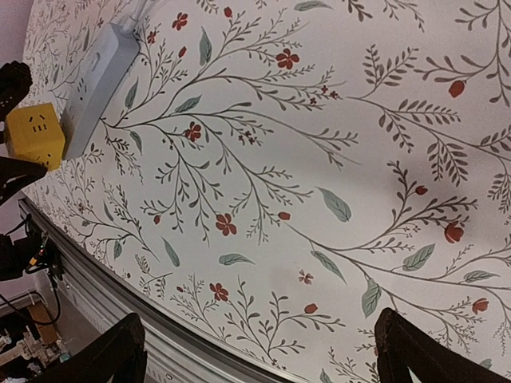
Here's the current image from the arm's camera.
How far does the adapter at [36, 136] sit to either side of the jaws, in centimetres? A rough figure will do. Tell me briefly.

Probably 22 centimetres left.

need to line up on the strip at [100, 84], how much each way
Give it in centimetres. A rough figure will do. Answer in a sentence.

The move is 15 centimetres left and 9 centimetres up.

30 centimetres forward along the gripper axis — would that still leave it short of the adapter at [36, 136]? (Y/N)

N.

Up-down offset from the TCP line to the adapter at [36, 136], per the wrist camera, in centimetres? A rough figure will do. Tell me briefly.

Should be 5 centimetres up.

